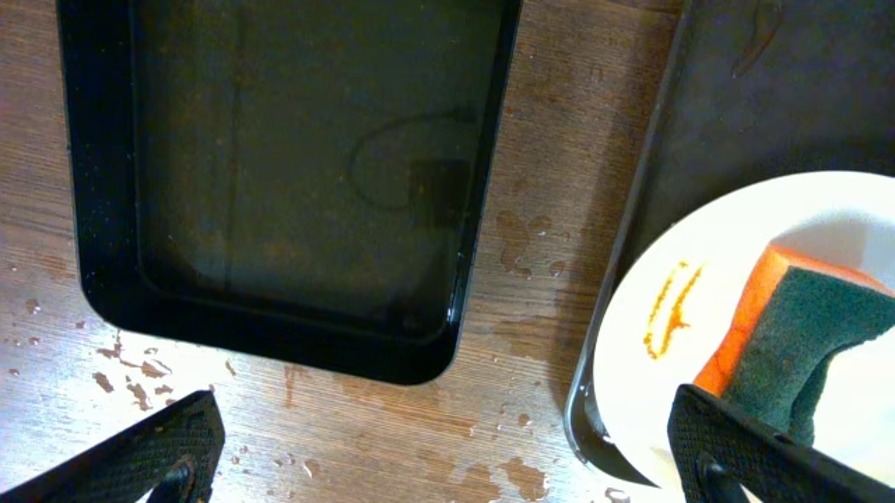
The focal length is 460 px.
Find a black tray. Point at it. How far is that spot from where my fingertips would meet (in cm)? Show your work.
Where the fingertips would meet: at (444, 413), depth: about 9.5 cm
Black tray: at (280, 166), depth: about 23.6 cm
Ahead = object depth - fingertip depth = 23.6 - 9.5 = 14.1 cm
Right of the fingertips: about -8.7 cm
Down from the fingertips: about -7.8 cm
Straight-line distance = sqrt(ahead^2 + right^2 + down^2) = sqrt(14.1^2 + (-8.7)^2 + (-7.8)^2) = 18.3 cm
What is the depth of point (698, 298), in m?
0.23
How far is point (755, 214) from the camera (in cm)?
21.8
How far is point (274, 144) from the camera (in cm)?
23.3
